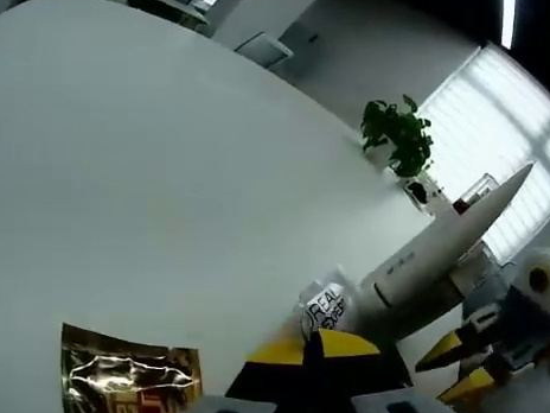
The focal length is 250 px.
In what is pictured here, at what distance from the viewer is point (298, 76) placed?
2.969 metres

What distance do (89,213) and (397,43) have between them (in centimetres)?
321.8

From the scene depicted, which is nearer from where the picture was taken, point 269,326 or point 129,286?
point 129,286

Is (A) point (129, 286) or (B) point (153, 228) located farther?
(B) point (153, 228)

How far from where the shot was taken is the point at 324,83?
276.7 cm

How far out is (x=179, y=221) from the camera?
0.494 ft

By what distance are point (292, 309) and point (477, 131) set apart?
272.5cm

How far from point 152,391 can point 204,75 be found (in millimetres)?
462

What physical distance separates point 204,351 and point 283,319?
58mm

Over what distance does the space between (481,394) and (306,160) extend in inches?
15.01

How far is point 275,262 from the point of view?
7.01 inches

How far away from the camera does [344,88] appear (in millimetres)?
2626

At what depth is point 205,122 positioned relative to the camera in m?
0.269

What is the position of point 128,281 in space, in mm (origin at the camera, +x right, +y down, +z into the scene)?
(-71, 35, 102)

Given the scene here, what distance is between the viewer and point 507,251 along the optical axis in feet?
5.243

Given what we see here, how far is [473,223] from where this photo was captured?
0.127 meters

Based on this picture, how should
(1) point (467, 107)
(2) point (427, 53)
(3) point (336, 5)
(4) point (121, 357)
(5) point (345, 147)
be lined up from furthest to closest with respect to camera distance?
(3) point (336, 5), (2) point (427, 53), (1) point (467, 107), (5) point (345, 147), (4) point (121, 357)

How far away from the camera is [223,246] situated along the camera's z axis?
160mm

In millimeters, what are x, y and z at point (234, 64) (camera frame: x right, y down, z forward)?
(-130, -413, 646)

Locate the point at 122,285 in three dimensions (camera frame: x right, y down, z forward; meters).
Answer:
(-0.073, 0.036, 0.098)

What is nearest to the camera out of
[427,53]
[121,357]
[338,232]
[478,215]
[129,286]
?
[121,357]

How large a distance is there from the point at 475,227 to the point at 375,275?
3.60 inches

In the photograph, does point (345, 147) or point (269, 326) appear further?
point (345, 147)
